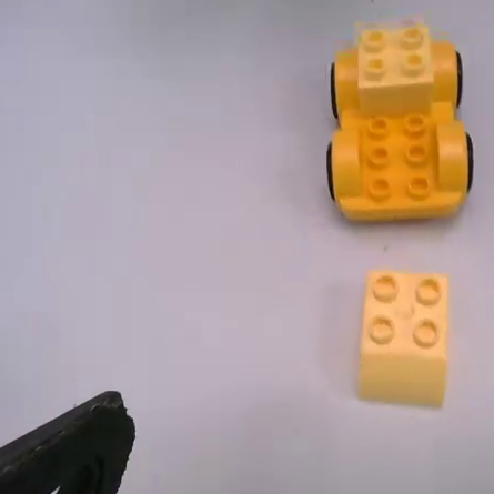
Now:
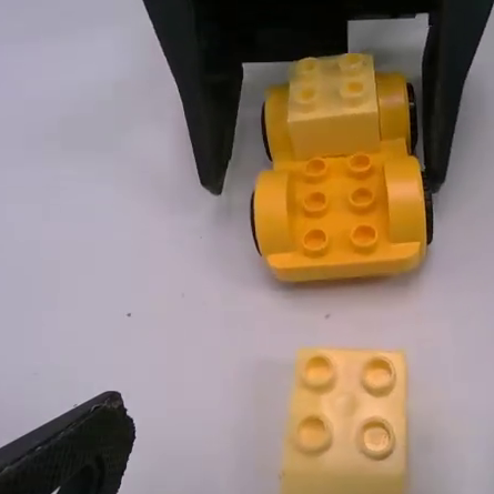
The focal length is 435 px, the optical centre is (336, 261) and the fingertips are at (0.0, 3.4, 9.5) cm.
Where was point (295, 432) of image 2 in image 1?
[369, 327]
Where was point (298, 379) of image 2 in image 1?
[370, 291]
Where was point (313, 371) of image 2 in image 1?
[381, 286]
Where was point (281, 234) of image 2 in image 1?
[353, 182]
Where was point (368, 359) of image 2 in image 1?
[421, 279]
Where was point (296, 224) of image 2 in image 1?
[364, 174]
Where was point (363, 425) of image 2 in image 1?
[417, 325]
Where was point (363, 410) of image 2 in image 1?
[417, 314]
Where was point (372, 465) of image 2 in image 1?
[423, 351]
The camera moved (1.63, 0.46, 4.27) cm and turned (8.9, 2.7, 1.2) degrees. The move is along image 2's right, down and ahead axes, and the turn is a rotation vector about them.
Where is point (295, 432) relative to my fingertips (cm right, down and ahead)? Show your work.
Same point in image 1: (369, 327)
Lens distortion: small
With the camera's turn undone = (369, 327) rotated by (-8.9, -2.7, -1.2) degrees = (351, 398)
Disparity in x = 351 - 295 = 56 px
Pixels from centre = 351 - 336 = 15 px
Depth = (focal length * move right - pixels from centre * move ahead) / disparity = (435 * 1.63 - 15 * 4.27) / 56 = (709.05 - 64.05) / 56 = 645 / 56 = 11.5 cm
Right of the camera = (x - centre x) * depth / focal length = (295 - 336) * 11.5 / 435 = -1.1 cm
Down from the camera = (y - centre y) * depth / focal length = (432 - 261) * 11.5 / 435 = 4.5 cm
Offset = (right, down, depth) - fingertips = (-1.1, 4.5, 11.5) - (0.0, 3.4, 9.5) = (-1.1, 1.1, 2.0) cm
Between the fingers? no
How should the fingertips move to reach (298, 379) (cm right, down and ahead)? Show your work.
Same point in image 1: (370, 291)
Lens distortion: small
With the camera's turn undone = (370, 291) rotated by (-8.9, -2.7, -1.2) degrees = (351, 359)
Disparity in x = 351 - 298 = 53 px
Pixels from centre = 351 - 336 = 15 px
Depth = (focal length * move right - pixels from centre * move ahead) / disparity = (435 * 1.63 - 15 * 4.27) / 53 = (709.05 - 64.05) / 53 = 645 / 53 = 12.2 cm
Right of the camera = (x - centre x) * depth / focal length = (298 - 336) * 12.2 / 435 = -1.1 cm
Down from the camera = (y - centre y) * depth / focal length = (379 - 261) * 12.2 / 435 = 3.3 cm
Offset = (right, down, depth) - fingertips = (-1.1, 3.3, 12.2) - (0.0, 3.4, 9.5) = (-1.1, -0.1, 2.7) cm
Between the fingers? no
